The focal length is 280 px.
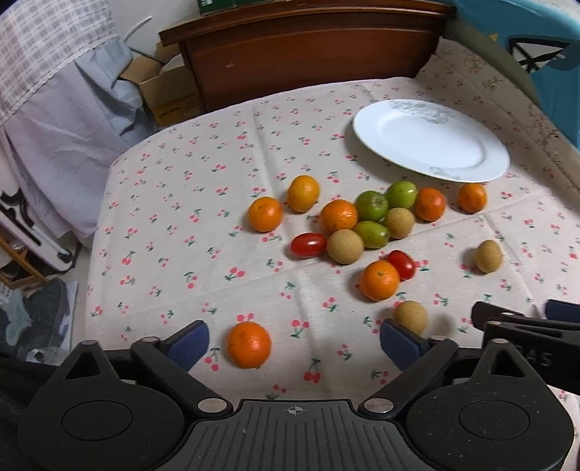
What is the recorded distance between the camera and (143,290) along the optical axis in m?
0.241

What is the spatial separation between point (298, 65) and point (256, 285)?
381 millimetres

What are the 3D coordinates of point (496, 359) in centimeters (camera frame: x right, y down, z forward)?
(7.0, 4.1, 7.0)

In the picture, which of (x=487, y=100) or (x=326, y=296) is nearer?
(x=326, y=296)

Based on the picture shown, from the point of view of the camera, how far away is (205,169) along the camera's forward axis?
33.9cm

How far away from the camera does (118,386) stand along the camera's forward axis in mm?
59

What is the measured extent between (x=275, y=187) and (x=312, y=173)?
44mm

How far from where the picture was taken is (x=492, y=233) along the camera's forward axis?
0.228m

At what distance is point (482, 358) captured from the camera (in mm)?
70

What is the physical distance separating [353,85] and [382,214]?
30.6 centimetres

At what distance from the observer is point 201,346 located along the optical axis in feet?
0.420

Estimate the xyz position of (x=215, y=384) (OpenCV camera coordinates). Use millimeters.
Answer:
(-56, 109, 184)

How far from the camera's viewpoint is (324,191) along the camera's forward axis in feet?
0.945

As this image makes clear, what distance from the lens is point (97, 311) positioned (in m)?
0.231

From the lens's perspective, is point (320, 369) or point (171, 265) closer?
point (320, 369)

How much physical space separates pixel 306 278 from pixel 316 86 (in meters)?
0.354

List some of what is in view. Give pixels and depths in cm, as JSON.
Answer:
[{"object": "cherry-print tablecloth", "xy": [182, 228], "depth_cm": 28.3}, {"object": "cardboard box", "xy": [163, 91], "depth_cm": 52.0}, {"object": "lone mandarin", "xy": [248, 349], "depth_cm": 17.6}, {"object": "white oval plate", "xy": [429, 140], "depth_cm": 31.3}, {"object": "dark wooden headboard", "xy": [303, 49], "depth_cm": 39.5}]
